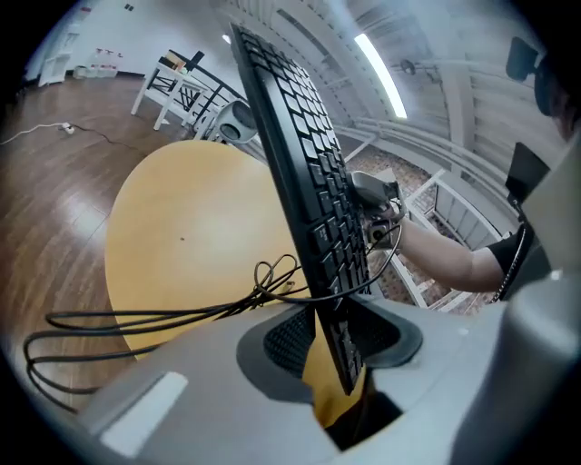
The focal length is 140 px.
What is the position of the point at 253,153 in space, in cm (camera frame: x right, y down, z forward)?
(-38.4, -70.9, 111.9)

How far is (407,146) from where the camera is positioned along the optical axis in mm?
1981

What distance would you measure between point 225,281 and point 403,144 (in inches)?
136.63

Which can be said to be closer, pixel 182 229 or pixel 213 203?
pixel 182 229

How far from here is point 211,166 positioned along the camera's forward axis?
316 millimetres

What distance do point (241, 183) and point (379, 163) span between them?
2.962 meters

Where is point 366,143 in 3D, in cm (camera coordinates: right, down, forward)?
(162.4, -205.1, 263.5)

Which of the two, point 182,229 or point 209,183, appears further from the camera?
point 209,183

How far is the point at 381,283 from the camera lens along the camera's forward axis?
1.507m

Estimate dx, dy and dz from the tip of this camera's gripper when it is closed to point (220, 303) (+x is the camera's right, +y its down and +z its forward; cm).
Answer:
(-10.8, 4.3, 4.6)

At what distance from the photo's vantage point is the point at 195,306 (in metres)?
0.129

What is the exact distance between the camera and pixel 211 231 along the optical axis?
0.701 feet

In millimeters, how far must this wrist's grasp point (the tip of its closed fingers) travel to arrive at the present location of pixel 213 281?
135

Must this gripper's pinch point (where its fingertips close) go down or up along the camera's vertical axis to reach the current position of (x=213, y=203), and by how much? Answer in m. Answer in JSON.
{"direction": "up", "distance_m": 0.110}

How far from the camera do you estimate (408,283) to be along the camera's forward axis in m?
0.876

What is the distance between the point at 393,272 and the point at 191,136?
11.749 feet

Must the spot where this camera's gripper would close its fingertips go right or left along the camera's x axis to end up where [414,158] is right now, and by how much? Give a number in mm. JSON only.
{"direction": "right", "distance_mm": 2112}

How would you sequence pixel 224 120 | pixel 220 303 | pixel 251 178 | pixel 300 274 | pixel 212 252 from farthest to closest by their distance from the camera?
1. pixel 224 120
2. pixel 251 178
3. pixel 300 274
4. pixel 212 252
5. pixel 220 303

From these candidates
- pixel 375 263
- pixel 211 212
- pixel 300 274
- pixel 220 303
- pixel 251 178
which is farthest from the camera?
pixel 375 263

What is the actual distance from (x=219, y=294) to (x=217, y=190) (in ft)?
0.767

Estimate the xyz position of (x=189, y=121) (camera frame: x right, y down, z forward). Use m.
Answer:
(-2.018, -2.093, 1.767)

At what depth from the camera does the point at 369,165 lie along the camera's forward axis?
2510 millimetres

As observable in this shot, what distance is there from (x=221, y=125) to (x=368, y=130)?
359.4 centimetres

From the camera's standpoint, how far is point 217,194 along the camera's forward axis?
0.910 feet

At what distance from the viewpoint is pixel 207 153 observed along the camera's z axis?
338 millimetres

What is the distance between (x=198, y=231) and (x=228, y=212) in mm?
92

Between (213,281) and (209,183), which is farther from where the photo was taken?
(209,183)
